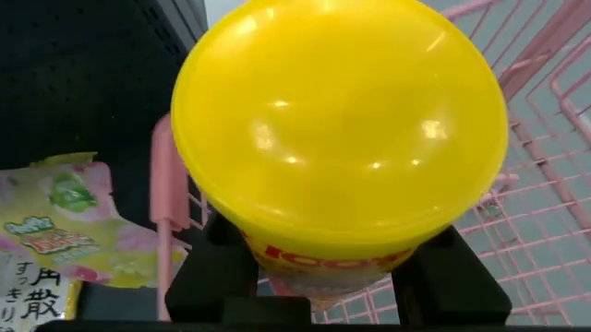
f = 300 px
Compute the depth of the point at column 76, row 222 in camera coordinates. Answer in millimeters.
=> 250 millimetres.
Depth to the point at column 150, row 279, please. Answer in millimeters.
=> 355 millimetres.
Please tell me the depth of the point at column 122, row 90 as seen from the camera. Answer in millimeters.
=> 396 millimetres.
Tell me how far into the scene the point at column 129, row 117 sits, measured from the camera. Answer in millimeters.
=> 436 millimetres.
